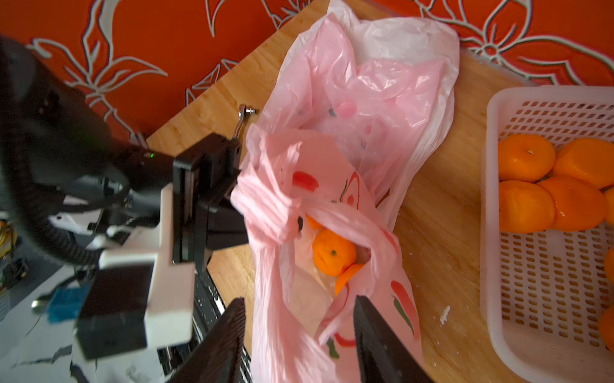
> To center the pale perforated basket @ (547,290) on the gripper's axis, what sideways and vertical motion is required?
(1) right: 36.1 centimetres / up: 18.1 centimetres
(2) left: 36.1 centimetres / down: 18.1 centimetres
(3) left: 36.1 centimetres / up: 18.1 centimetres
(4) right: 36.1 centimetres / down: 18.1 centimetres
4
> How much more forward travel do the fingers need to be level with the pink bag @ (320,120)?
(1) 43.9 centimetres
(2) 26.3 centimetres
1
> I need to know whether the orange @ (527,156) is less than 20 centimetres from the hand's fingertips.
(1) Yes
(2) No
2
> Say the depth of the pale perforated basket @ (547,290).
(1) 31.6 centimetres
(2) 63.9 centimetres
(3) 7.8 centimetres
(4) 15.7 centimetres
1
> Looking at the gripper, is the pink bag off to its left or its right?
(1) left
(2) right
2
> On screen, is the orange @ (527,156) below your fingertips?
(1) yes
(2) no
2
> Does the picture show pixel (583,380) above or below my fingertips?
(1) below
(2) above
1
